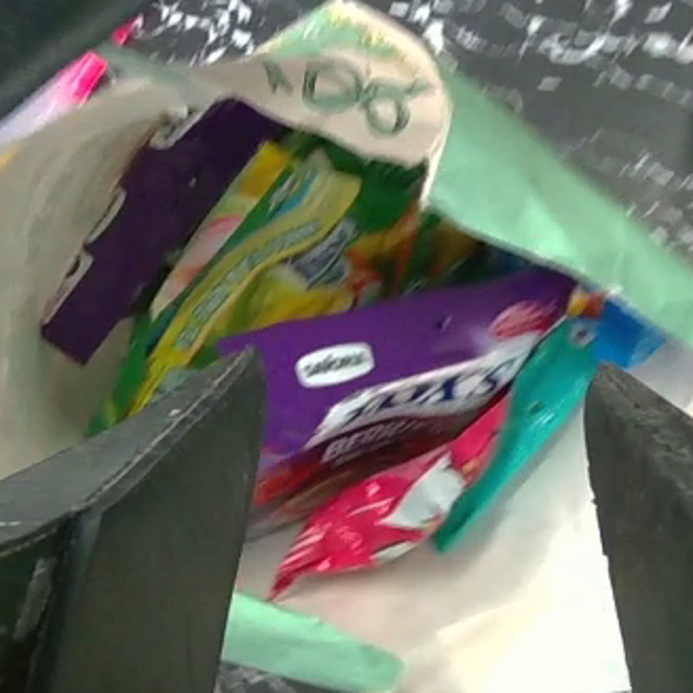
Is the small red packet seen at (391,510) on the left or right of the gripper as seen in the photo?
left
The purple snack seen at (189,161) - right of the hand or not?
No.
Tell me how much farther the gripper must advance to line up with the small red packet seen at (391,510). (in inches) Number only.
1.3
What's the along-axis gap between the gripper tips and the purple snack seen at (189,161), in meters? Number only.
0.148
